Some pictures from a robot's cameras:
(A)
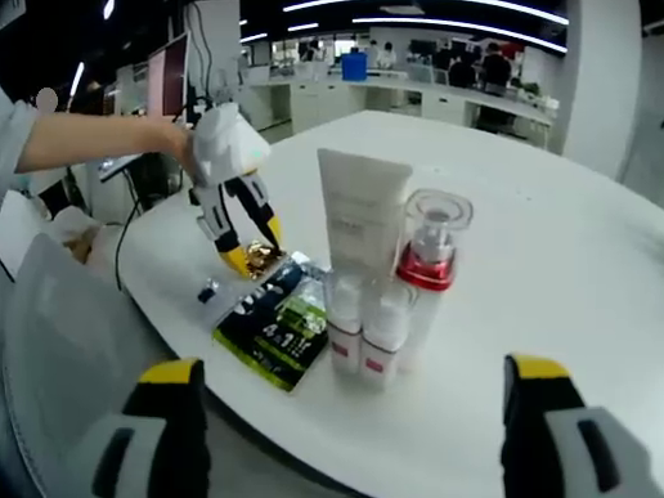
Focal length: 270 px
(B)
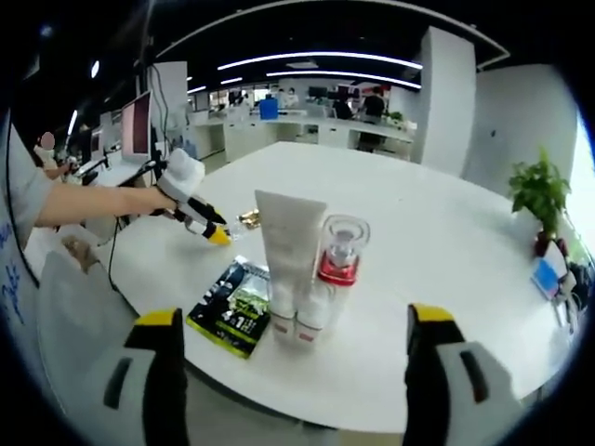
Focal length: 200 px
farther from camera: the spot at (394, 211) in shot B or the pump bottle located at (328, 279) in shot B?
the spot at (394, 211) in shot B
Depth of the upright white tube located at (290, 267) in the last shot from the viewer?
17.4 cm
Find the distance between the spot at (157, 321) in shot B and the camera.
7.4 cm
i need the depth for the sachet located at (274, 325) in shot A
27.2 cm
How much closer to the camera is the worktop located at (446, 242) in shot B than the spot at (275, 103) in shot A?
306.5 cm
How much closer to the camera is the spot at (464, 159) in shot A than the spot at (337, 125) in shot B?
147.7 cm
